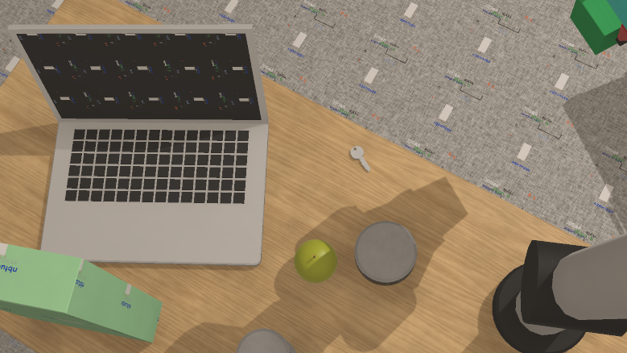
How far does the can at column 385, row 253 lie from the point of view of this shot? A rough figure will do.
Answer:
It's 40 inches away.
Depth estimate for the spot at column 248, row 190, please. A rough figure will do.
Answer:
I'd say 43 inches.
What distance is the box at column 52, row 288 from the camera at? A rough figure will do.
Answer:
About 29 inches from the camera.
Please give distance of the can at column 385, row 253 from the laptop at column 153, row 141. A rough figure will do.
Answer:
Just about 15 inches.
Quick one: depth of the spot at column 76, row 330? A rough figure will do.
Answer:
Approximately 41 inches.
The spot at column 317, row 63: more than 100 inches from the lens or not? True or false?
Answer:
False.
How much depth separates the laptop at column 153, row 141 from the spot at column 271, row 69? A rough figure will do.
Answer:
Around 35 inches deeper.
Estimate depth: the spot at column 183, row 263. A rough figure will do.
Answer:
Somewhere near 42 inches.
